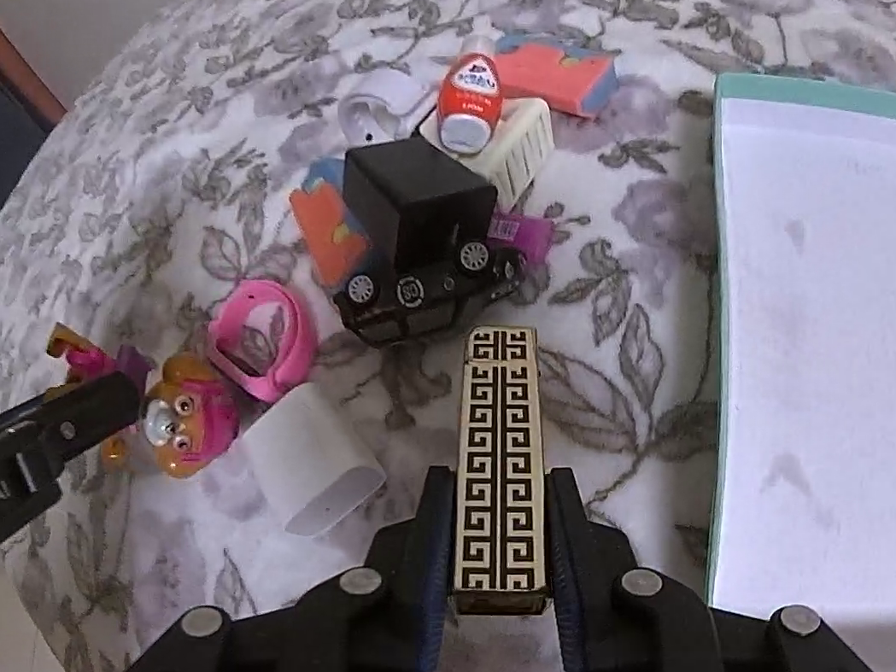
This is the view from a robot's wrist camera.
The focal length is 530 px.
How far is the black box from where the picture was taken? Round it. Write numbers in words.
seventeen centimetres
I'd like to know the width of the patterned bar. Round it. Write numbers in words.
two centimetres
